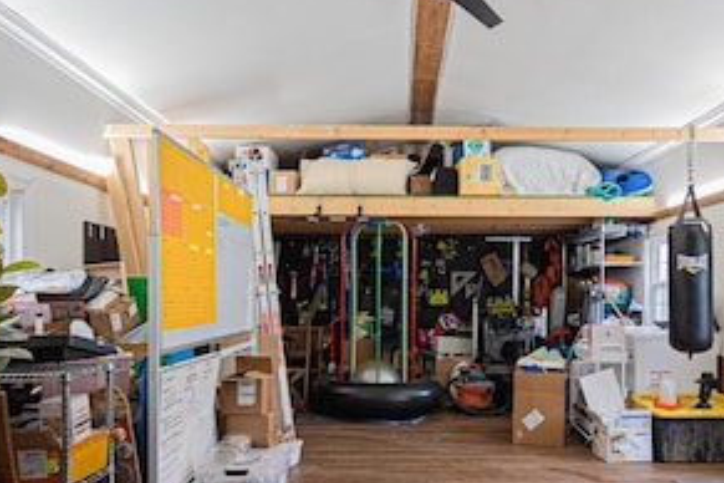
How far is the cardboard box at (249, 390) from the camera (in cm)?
358.6
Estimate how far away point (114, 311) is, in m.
2.989
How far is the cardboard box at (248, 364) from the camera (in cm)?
372.7
